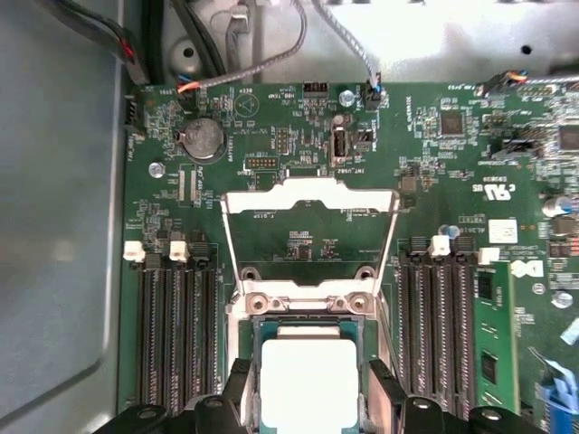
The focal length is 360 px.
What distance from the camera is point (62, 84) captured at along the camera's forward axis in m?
0.134

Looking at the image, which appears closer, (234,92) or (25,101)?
(25,101)

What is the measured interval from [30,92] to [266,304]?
0.393 feet

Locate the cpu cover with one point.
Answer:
(309, 193)

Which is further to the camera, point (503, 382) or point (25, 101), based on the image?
point (503, 382)

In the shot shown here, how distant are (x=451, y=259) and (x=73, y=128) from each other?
0.558 feet

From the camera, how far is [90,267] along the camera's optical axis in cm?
15.2

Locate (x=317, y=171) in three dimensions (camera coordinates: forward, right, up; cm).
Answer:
(17.5, 1.4, 2.4)

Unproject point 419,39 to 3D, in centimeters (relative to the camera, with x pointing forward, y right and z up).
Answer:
(19.5, 7.1, 10.0)

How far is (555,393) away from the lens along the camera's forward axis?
0.521 ft

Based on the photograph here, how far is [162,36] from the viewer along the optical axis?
20.0 centimetres

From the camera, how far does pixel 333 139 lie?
166 mm

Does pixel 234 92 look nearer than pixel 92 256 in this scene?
No

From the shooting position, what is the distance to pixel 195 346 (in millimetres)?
167

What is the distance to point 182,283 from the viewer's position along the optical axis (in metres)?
0.166

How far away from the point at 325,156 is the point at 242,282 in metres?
0.072

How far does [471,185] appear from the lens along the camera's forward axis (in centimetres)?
17.3

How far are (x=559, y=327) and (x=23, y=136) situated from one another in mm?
233
